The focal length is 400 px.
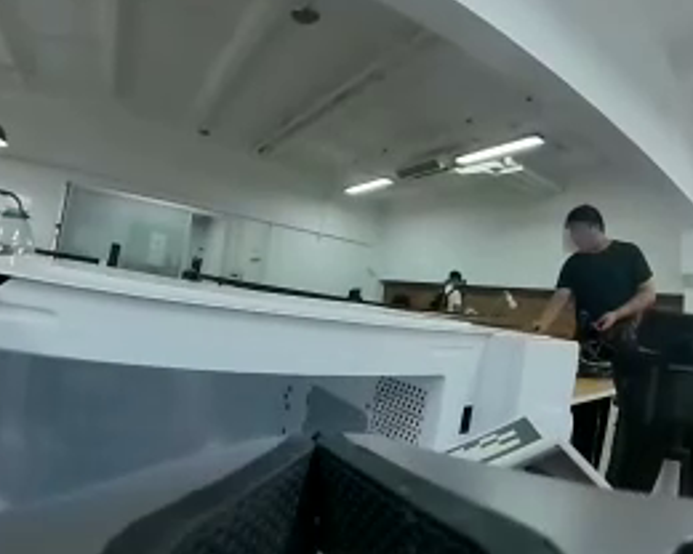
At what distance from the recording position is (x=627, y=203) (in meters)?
4.108

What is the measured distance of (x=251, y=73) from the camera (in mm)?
4286

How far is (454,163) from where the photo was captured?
15.517 ft

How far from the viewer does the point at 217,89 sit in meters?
4.715

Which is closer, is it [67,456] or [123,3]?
[67,456]

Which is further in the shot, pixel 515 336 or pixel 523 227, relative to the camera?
pixel 523 227

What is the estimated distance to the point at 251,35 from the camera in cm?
357.2

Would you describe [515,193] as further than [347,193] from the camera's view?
No

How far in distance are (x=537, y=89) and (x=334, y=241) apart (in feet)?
15.617

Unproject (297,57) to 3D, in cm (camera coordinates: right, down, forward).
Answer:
(-50.0, -235.5, 389.1)

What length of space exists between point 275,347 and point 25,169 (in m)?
6.358

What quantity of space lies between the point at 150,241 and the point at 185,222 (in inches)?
22.81

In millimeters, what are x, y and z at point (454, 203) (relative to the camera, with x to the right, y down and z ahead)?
(1635, -1083, 5923)

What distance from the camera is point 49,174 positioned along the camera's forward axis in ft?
15.304

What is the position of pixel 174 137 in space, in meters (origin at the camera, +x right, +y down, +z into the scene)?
(-2.675, -2.171, 5.671)

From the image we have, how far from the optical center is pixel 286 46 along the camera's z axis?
146.49 inches

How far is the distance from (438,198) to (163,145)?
4492mm

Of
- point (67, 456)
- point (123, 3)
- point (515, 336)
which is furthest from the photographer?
point (123, 3)

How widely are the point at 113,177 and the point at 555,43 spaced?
5.540 m

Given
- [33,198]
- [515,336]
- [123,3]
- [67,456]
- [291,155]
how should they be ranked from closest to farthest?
[515,336], [67,456], [123,3], [33,198], [291,155]

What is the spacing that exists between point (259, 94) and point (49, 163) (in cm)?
318.2

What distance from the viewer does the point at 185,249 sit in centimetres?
559.0

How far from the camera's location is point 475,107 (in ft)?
14.134
